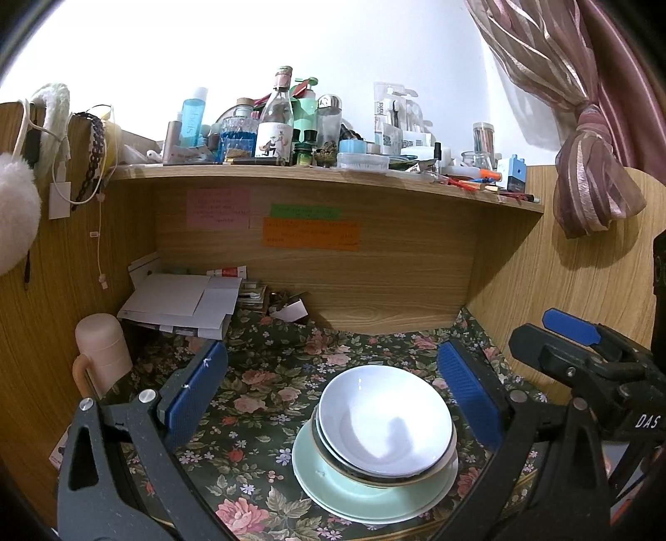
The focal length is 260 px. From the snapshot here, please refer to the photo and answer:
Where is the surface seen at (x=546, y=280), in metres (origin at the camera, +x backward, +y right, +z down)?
(-0.357, 0.402, 0.023)

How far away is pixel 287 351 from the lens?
492mm

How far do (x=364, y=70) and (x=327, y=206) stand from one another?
34.8 centimetres

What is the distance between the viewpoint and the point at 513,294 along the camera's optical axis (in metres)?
0.447

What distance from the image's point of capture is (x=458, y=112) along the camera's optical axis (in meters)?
0.514

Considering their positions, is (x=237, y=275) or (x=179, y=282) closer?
(x=179, y=282)

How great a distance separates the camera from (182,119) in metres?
0.332

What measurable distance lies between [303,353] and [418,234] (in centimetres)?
36.8

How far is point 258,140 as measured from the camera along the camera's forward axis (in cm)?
31.2

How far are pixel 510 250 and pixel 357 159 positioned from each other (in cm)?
41.4

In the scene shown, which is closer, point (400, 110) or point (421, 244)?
point (400, 110)

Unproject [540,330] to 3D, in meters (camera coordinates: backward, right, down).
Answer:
(-0.088, 0.098, 0.029)

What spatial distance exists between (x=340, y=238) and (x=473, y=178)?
0.986ft

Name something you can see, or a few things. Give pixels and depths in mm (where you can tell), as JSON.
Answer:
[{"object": "counter", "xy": [257, 375], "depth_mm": 406}, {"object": "white bowl", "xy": [387, 420], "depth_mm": 263}, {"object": "pink cup", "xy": [101, 350]}, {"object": "wooden shelf", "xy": [333, 177], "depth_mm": 303}, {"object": "curtain", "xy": [591, 158]}]

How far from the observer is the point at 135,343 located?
0.348 m

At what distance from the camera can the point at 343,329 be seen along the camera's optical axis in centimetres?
60.1

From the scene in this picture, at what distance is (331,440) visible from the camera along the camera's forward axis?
0.201 m

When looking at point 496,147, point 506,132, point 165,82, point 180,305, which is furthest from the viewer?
point 496,147
